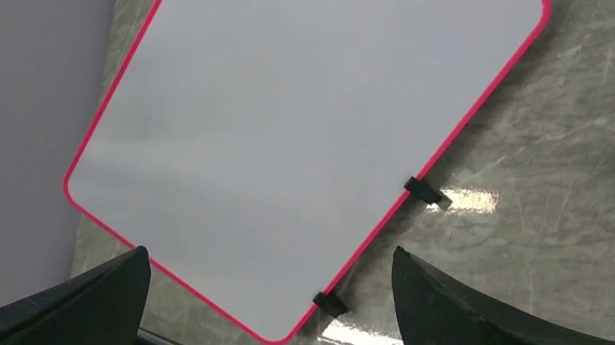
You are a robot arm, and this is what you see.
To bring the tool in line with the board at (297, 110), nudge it right.
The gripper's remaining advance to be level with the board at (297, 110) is 242 mm.
